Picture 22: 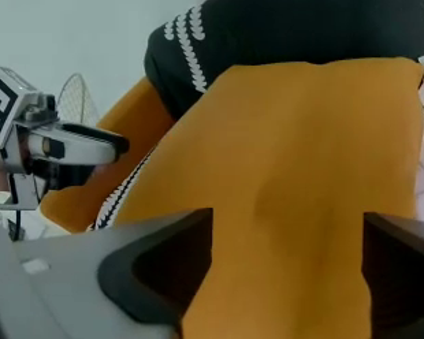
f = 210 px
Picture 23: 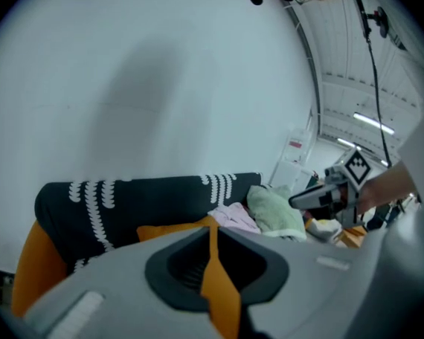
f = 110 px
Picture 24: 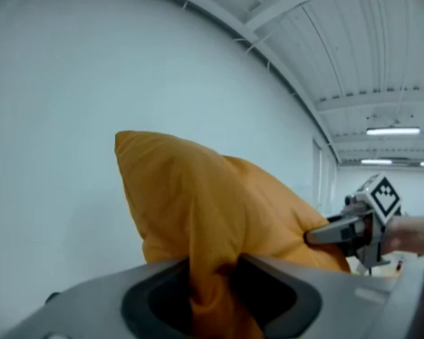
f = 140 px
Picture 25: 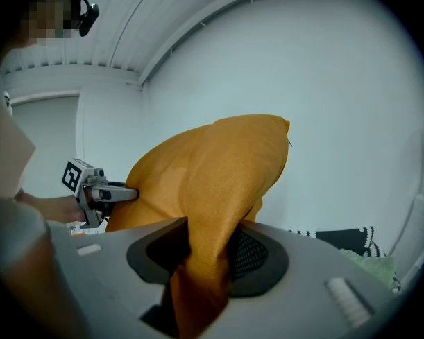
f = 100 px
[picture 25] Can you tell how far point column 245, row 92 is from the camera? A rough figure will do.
705 mm.
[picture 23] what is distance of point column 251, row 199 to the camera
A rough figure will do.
933 mm.
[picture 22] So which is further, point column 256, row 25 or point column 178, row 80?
Point column 178, row 80.
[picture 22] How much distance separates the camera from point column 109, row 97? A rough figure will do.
1271 mm.
